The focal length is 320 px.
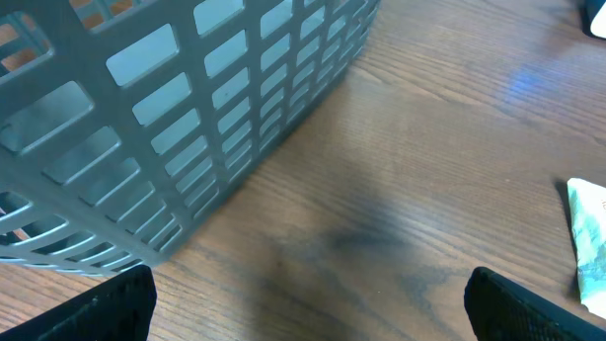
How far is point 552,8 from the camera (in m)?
0.463

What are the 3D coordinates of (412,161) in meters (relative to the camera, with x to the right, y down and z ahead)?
(0.108, -0.009, 0.316)

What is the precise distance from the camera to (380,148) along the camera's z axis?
322 mm

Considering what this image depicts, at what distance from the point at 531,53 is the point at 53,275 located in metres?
0.567

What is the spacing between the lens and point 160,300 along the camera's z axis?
0.793ft

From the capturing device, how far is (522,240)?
0.278 m

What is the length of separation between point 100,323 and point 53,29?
0.076 m

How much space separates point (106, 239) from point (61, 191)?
5.4 cm

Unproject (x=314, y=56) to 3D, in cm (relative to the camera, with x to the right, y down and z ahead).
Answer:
(0.8, -8.3, 23.3)

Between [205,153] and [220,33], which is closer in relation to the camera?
[220,33]

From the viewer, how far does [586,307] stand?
0.820 ft

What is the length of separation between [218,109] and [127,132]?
5.3 centimetres

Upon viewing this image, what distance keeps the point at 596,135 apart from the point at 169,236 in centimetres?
44.2

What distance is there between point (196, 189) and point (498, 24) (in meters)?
0.463

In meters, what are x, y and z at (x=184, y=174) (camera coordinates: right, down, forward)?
(-0.069, 0.002, 0.188)

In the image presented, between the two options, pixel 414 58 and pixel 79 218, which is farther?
pixel 414 58

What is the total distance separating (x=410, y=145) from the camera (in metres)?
0.326

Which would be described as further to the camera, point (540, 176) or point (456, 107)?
point (456, 107)

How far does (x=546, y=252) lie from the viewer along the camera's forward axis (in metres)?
0.273

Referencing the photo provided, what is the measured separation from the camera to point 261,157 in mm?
290

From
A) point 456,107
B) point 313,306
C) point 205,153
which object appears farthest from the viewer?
point 456,107

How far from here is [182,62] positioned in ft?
0.421

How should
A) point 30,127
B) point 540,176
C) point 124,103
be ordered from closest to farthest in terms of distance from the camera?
point 124,103 → point 30,127 → point 540,176
